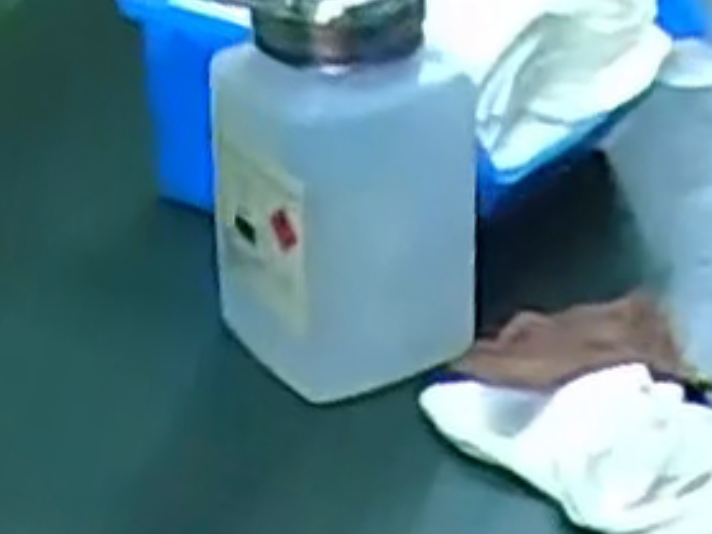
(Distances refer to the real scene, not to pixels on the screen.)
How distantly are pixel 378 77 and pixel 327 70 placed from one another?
0.046 feet

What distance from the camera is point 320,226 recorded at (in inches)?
16.53

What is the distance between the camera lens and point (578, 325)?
1.537 ft

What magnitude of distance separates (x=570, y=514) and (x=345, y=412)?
6.5cm

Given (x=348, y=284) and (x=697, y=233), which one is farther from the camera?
(x=697, y=233)

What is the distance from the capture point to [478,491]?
1.357 ft

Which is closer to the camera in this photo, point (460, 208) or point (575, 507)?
point (575, 507)

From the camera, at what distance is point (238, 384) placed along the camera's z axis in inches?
18.05

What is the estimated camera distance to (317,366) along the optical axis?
17.29 inches

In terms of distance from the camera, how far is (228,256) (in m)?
0.458

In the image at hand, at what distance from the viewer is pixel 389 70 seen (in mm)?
420

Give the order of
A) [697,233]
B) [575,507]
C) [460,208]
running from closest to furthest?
[575,507]
[460,208]
[697,233]

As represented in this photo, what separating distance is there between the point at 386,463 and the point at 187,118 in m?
0.135

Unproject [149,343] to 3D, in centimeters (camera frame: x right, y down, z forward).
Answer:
(-5.7, 2.1, 48.7)

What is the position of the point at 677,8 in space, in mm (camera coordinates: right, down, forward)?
(103, -82, 573)

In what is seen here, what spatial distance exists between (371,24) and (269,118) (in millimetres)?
32

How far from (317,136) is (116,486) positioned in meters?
0.105

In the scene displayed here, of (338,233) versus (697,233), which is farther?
(697,233)

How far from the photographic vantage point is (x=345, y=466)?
16.87 inches

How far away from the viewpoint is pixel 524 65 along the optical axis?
19.03 inches

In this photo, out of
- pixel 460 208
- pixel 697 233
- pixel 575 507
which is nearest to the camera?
pixel 575 507

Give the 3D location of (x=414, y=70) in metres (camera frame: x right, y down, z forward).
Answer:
(0.014, -0.046, 0.424)

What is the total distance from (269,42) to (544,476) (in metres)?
0.121
